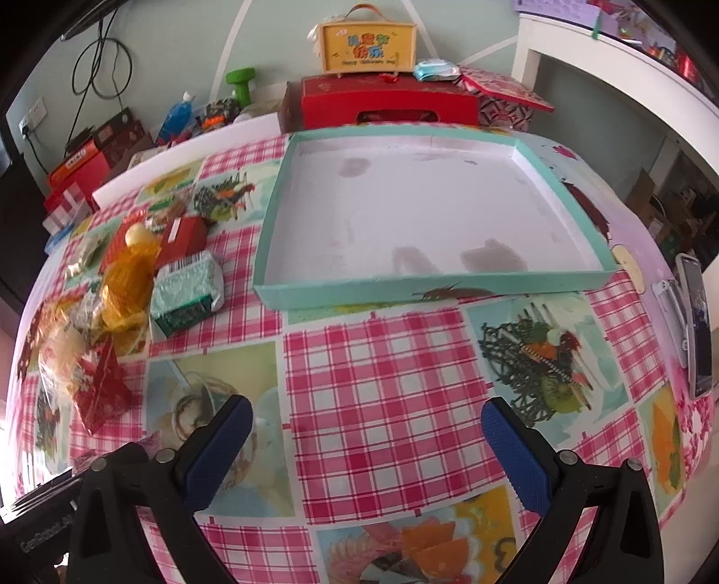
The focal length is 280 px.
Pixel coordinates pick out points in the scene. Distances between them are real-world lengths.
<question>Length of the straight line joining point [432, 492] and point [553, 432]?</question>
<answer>9 centimetres</answer>
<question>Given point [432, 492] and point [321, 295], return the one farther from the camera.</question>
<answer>point [321, 295]</answer>
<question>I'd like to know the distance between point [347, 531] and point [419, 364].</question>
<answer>11 centimetres</answer>
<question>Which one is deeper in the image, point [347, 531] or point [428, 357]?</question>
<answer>point [428, 357]</answer>
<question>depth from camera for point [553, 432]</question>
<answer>14 centimetres</answer>
